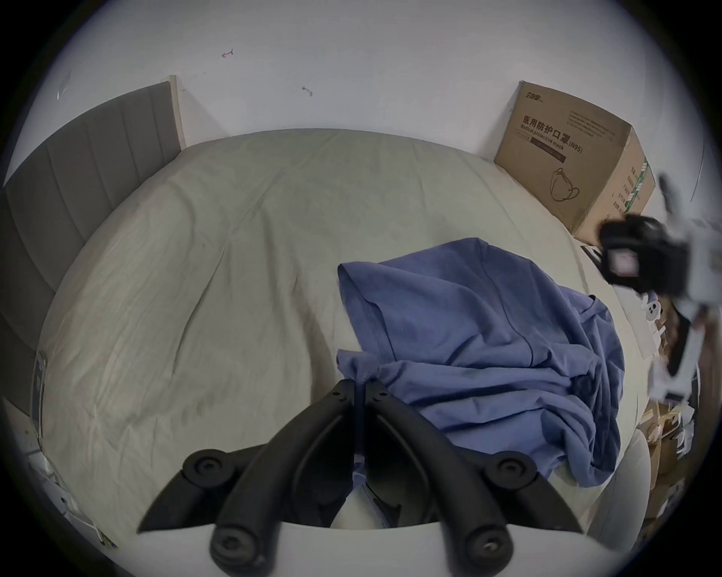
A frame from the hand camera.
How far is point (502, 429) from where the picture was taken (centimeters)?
13.5
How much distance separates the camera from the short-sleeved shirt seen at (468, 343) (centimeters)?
18.5
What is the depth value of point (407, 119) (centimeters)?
69.3
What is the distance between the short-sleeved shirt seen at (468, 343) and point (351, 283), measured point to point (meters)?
0.129
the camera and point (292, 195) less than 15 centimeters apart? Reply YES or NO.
NO
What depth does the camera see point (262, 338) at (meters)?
0.170
